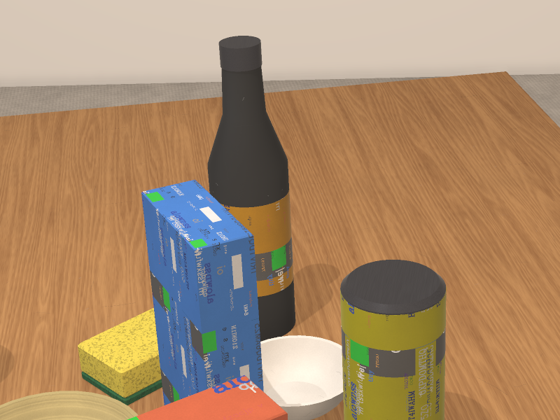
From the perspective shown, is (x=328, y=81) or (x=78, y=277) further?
(x=328, y=81)

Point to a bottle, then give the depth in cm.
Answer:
[255,180], 85.7 cm

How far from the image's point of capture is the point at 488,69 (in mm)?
3282

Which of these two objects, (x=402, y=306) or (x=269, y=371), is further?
(x=269, y=371)

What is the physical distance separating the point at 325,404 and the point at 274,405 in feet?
0.749

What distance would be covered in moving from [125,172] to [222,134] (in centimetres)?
38.5

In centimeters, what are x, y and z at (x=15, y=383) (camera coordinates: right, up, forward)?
(-19.6, -12.8, 87.9)

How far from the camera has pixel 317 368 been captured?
856 millimetres

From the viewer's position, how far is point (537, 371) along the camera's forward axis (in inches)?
33.86

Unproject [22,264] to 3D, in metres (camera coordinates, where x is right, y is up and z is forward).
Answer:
(-0.228, -0.048, 1.051)

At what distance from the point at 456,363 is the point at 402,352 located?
161 millimetres

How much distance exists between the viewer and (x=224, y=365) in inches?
27.81

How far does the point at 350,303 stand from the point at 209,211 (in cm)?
10.4

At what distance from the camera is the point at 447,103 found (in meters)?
1.362

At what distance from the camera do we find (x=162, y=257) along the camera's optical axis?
733 millimetres

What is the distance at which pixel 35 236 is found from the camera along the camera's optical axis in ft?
3.608

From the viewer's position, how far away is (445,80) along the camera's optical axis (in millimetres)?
1433

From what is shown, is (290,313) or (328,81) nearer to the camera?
(290,313)
